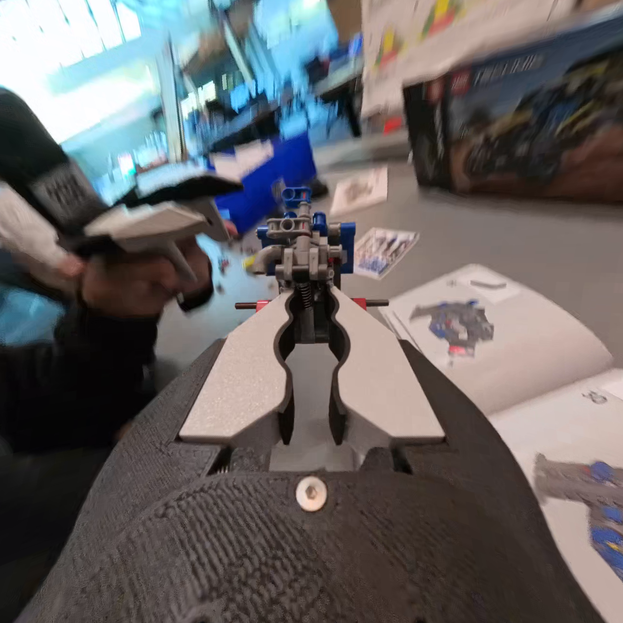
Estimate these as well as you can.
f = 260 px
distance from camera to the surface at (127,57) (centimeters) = 449
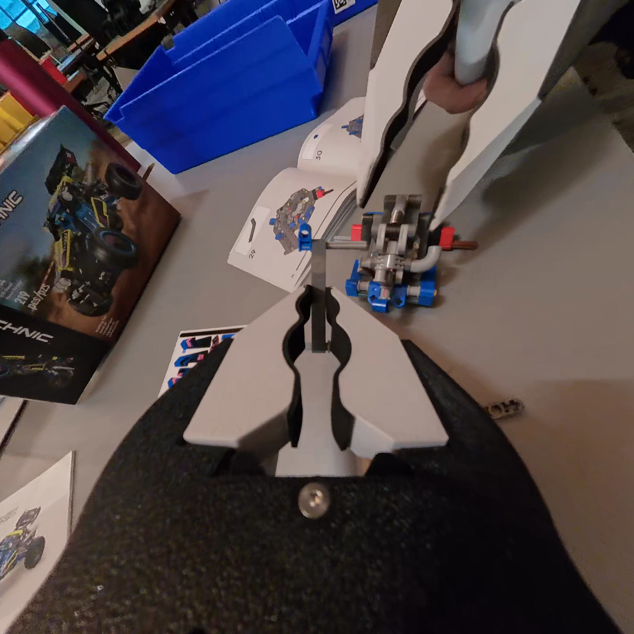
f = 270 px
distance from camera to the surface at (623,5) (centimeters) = 18
